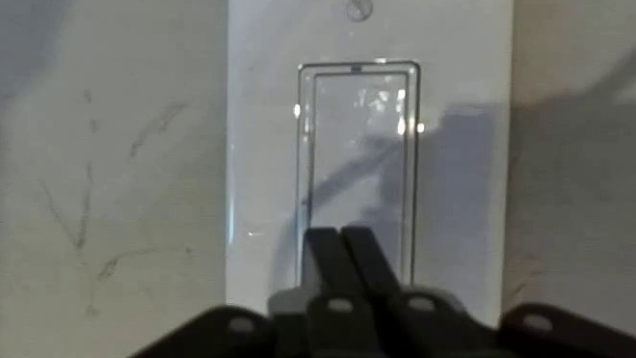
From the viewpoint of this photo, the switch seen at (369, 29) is 202 millimeters away.
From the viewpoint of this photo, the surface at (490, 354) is 109 millimeters away.
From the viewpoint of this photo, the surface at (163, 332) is 226 millimeters away.
